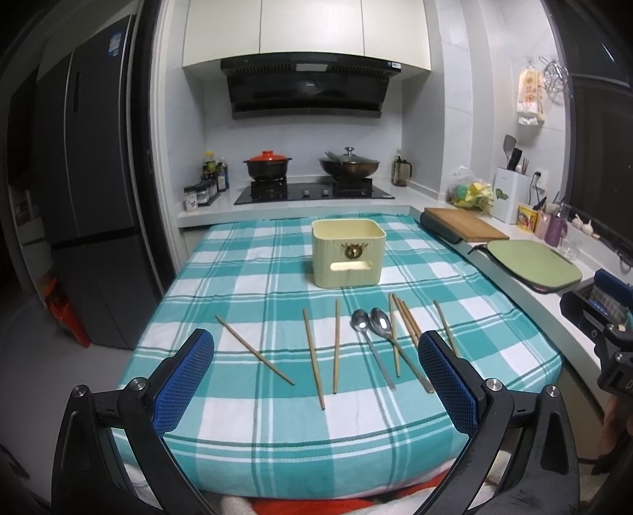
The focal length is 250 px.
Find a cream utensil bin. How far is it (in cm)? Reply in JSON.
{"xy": [348, 247], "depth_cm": 51.6}
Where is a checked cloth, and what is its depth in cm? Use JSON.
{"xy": [251, 435], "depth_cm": 25.2}
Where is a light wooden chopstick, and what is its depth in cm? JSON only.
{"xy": [337, 331], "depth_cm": 43.4}
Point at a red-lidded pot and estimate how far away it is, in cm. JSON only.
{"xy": [269, 165], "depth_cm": 109.7}
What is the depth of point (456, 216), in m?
0.83
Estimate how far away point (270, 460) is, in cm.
22.2
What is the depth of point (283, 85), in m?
1.04
